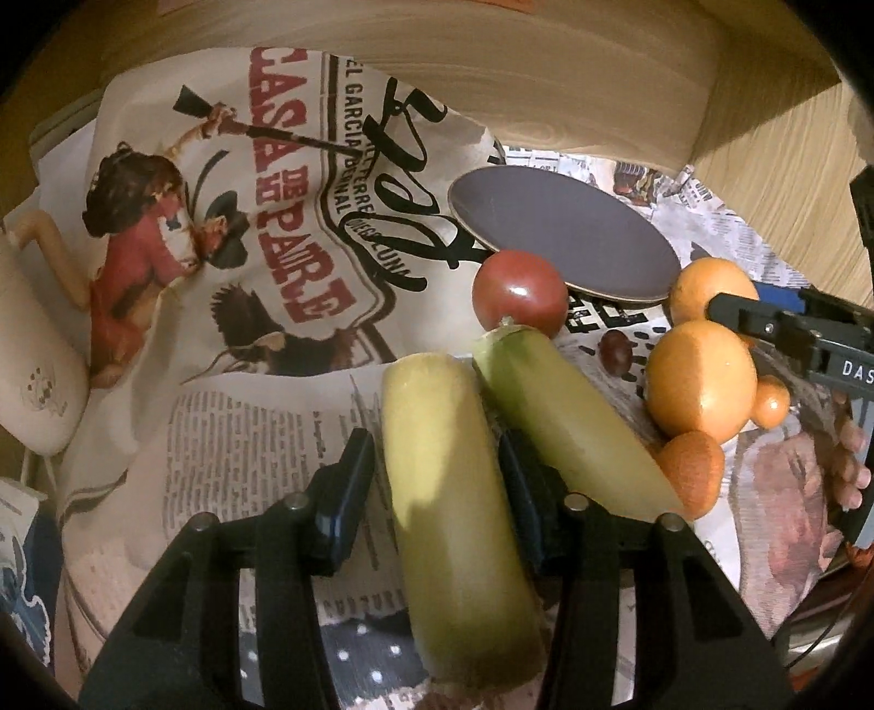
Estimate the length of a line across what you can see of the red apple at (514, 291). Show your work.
Actual size ~ 4.6 cm
Edges: (472, 286), (567, 298)
Size in the image = sqrt((567 - 472)**2 + (298 - 286)**2) = 96 px
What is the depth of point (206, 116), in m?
0.134
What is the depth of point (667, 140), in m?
0.328
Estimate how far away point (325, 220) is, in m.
0.231
